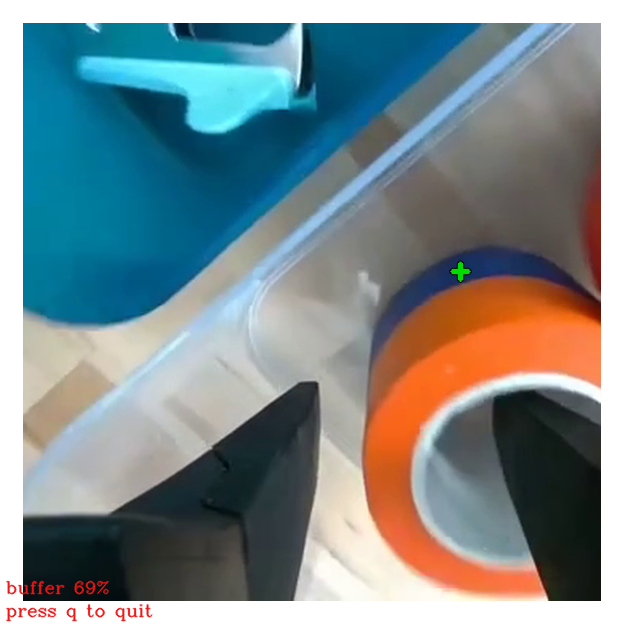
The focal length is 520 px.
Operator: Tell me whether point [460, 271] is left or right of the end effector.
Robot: right
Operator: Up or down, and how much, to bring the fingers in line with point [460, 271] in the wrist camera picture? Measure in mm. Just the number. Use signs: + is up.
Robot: +24
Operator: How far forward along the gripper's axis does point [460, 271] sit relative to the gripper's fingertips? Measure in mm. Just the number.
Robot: 14
